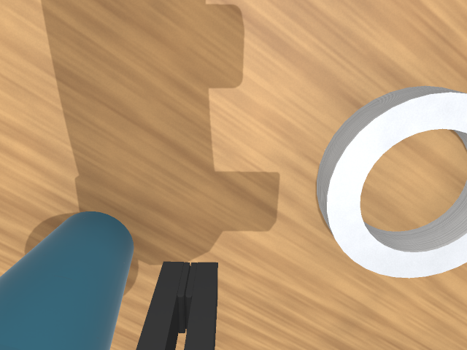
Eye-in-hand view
Input: How far do I shift left or right to line up with the roll of tape seen at (354, 165)? A rough figure will do.
Output: Estimate: 8 centimeters to the right.
Input: Out of the spot at (177, 44) and the cup seen at (67, 287), which is closer to the end effector?
Output: Nearer: the cup seen at (67, 287)
Input: What's the approach-axis offset to the roll of tape seen at (354, 165) from the fingertips? A rough figure will do.
Output: Looks like 8 centimeters.
Input: How far do the fingertips need to slide left or right to match up with the spot at (349, 102)? A rough figure will do.
Output: 8 centimeters to the right, roughly.
Input: To aim at the spot at (409, 349), where should the TCP go, across and up or down? A rough figure will do.
Output: You'd go 15 centimeters to the right and 15 centimeters down.
